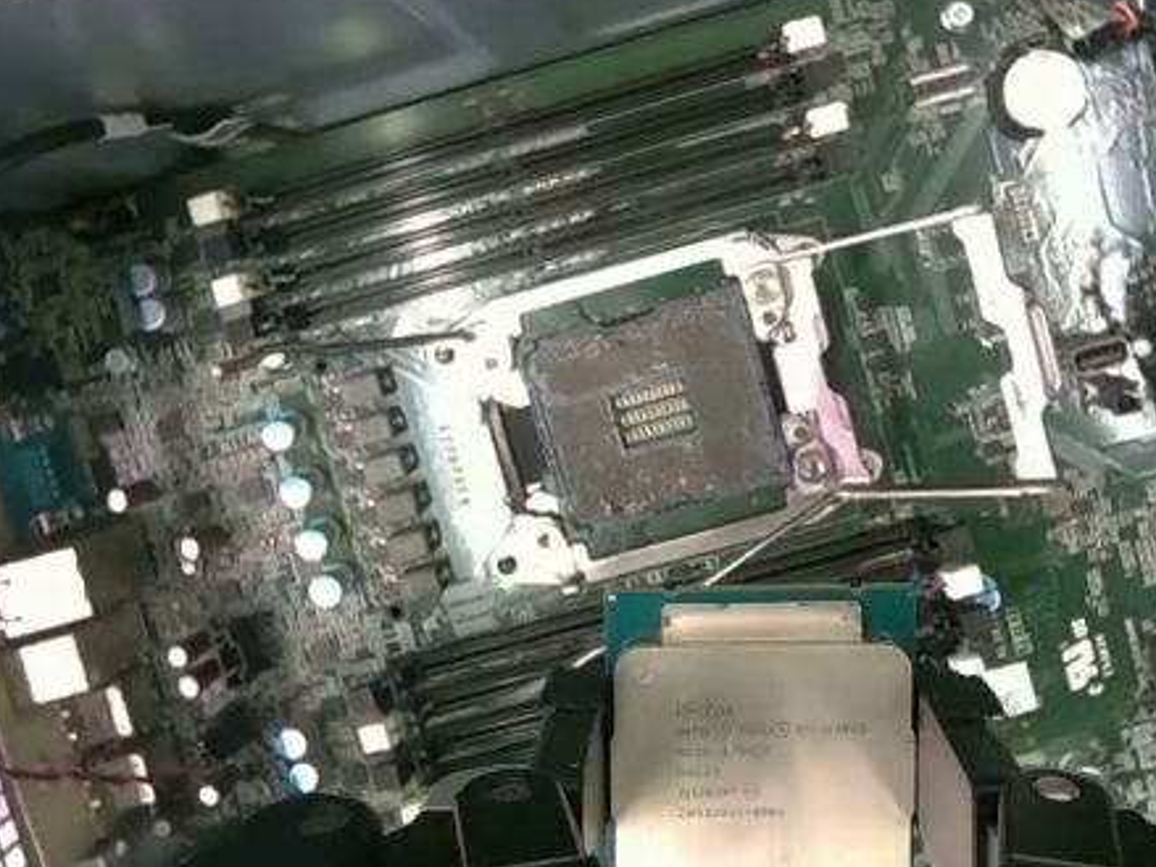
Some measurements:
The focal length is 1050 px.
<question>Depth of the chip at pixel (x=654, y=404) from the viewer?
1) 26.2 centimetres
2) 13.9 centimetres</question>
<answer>1) 26.2 centimetres</answer>
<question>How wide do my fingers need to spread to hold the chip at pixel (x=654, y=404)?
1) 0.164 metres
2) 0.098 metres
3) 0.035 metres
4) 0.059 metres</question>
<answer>4) 0.059 metres</answer>
